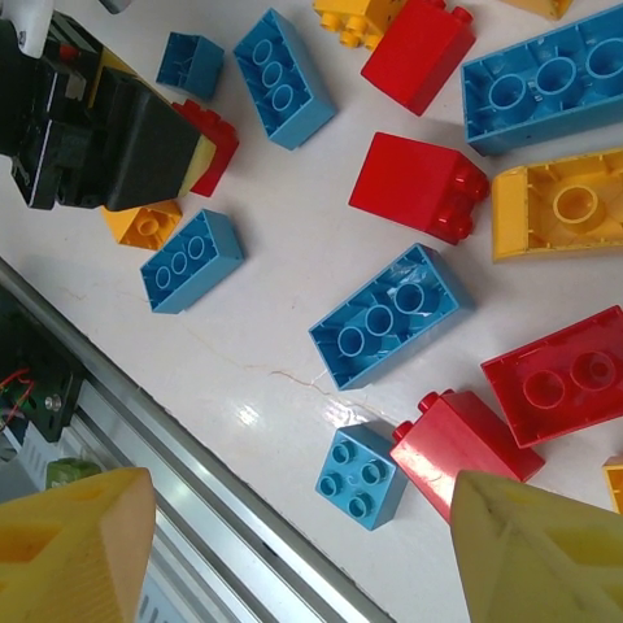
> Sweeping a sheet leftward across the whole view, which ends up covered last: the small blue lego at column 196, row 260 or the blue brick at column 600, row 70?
The small blue lego
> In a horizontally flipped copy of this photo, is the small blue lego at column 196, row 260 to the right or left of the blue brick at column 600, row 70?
Right
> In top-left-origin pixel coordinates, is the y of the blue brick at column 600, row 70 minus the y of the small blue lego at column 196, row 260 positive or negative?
Negative
